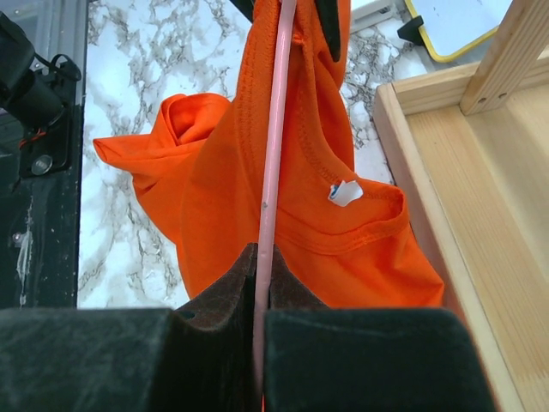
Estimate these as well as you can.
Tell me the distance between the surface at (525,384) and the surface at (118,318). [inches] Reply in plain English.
Taking depth into account, the surface at (525,384) and the surface at (118,318) are 14.0 inches apart.
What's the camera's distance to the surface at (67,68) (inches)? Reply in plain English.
The surface at (67,68) has a depth from the camera of 20.1 inches.
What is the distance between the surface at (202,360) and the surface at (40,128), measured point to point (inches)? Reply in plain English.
The 3D distance between the surface at (202,360) and the surface at (40,128) comes to 21.6 inches.
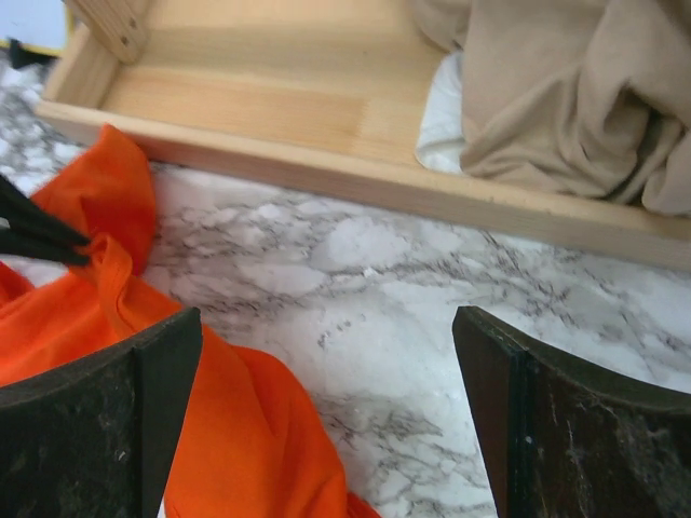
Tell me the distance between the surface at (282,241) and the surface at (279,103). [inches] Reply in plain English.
Taking depth into account, the surface at (282,241) and the surface at (279,103) are 5.4 inches apart.
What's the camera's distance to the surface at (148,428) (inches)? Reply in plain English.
The surface at (148,428) has a depth from the camera of 4.2 inches.
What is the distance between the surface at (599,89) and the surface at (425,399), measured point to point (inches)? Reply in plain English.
The 3D distance between the surface at (599,89) and the surface at (425,399) comes to 8.8 inches.
